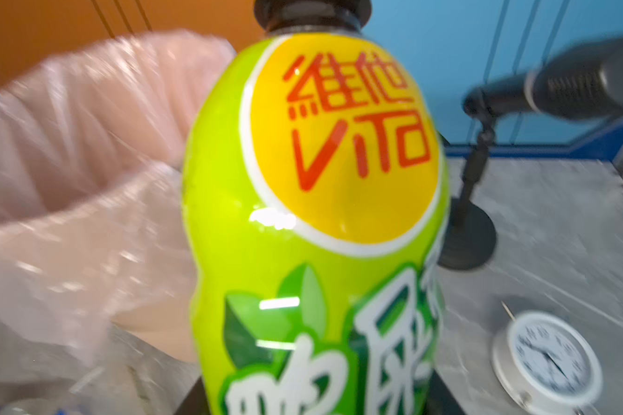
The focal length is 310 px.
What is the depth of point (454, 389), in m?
0.339
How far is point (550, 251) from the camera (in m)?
0.432
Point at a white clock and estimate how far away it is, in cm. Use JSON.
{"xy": [547, 366], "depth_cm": 31.4}
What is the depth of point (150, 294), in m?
0.220
